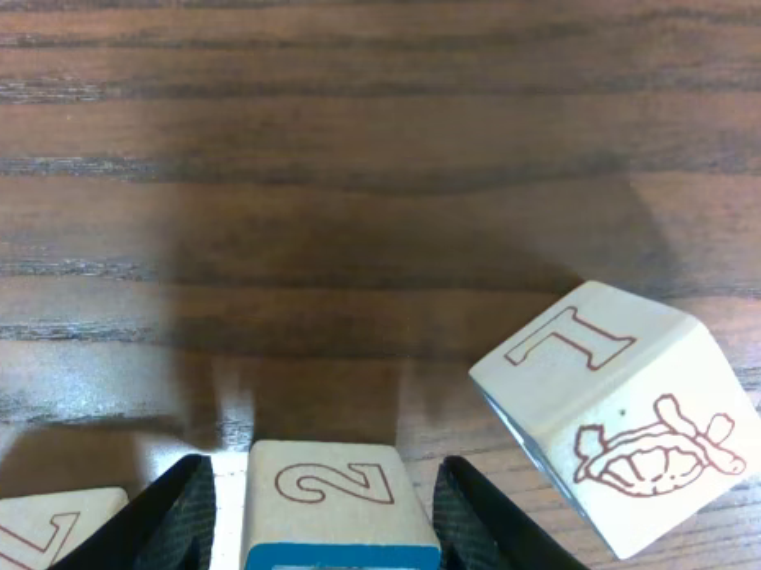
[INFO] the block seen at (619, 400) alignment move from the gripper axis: right 0.04 m / up 0.02 m
